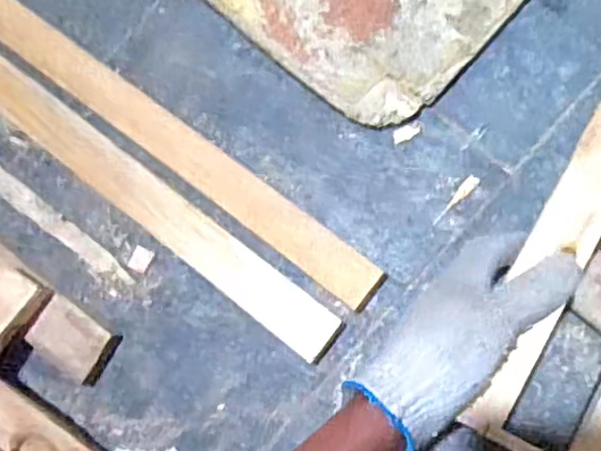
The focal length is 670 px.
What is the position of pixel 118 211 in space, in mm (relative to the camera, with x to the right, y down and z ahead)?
(-137, -9, 528)

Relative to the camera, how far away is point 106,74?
540 mm

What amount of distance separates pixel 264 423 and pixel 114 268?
165mm

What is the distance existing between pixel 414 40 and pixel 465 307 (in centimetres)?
21.3

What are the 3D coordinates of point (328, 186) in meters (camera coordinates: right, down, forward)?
(0.023, -0.028, 0.502)

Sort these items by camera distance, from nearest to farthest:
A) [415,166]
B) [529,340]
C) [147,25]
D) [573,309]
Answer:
[529,340] < [573,309] < [415,166] < [147,25]

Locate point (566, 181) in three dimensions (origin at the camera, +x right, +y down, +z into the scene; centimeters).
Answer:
(16.4, -2.7, 40.3)

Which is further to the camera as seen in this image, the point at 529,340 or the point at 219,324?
the point at 219,324

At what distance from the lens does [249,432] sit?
0.487m

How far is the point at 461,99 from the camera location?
1.623 feet

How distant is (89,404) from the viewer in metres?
0.517

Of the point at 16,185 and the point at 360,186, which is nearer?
the point at 360,186

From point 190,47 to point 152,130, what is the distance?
73 mm

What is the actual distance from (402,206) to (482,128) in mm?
81

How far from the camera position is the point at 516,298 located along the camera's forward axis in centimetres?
36.8

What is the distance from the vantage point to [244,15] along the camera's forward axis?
51.3 cm

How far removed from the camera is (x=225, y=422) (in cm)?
49.3

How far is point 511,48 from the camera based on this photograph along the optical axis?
49.7cm

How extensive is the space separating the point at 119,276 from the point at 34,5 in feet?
0.752

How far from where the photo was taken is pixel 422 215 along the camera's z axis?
48.5cm

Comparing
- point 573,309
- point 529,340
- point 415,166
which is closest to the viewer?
point 529,340

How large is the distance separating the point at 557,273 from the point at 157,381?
0.993 ft

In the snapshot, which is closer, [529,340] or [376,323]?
[529,340]
